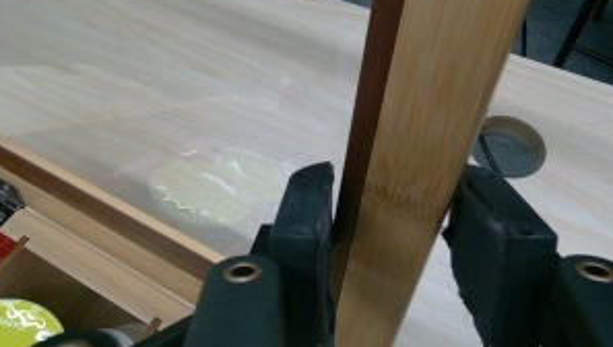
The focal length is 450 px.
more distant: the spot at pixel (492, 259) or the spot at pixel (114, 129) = spot at pixel (114, 129)
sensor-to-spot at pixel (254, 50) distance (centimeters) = 35
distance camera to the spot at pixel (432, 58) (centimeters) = 6
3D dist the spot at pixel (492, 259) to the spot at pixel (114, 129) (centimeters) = 30
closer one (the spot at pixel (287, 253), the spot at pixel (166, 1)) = spot at pixel (287, 253)
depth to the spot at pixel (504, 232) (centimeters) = 7
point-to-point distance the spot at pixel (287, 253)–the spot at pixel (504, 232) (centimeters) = 3
